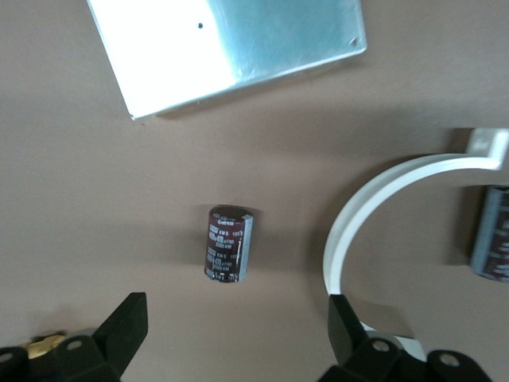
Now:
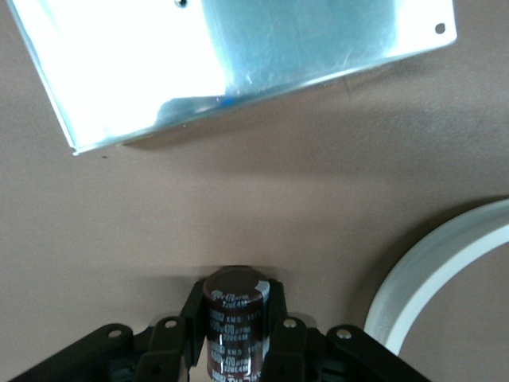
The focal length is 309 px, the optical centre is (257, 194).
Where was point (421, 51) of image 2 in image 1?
[344, 56]
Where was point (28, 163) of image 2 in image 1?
[88, 129]
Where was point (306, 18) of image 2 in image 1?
[274, 36]
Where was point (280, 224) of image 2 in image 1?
[262, 174]
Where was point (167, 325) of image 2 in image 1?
on the gripper
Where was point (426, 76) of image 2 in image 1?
[362, 72]
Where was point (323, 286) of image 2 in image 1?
[293, 220]
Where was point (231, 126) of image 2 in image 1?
[229, 104]
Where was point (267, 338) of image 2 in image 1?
[252, 251]
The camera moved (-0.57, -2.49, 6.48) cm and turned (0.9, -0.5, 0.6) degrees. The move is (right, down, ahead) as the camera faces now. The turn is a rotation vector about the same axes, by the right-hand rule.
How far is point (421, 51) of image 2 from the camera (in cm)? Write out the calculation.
In image 1: (344, 56)
Lens distortion: small
Without the rotation = (344, 56) rotated by (-0.9, 0.5, -0.6) degrees = (345, 61)
Parallax in x = 345 − 421 = -76 px
Pixels from centre = 345 − 257 = 88 px
Depth = (focal length × move right − pixels from centre × move ahead) / parallax = (309 × (-0.57) − 88 × 6.48) / (-76) = (-176.13 − 570.24) / (-76) = -746.37 / (-76) = 9.8 cm
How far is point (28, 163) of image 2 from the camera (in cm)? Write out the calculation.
In image 1: (88, 129)
Lens distortion: small
Without the rotation = (88, 129) rotated by (-0.9, 0.5, -0.6) degrees = (91, 136)
Parallax in x = 91 − 28 = 63 px
Pixels from centre = 91 − 257 = -166 px
Depth = (focal length × move right − pixels from centre × move ahead) / parallax = (309 × (-0.57) − (-166) × 6.48) / 63 = (-176.13 − (-1075.68)) / 63 = 899.55 / 63 = 14.3 cm
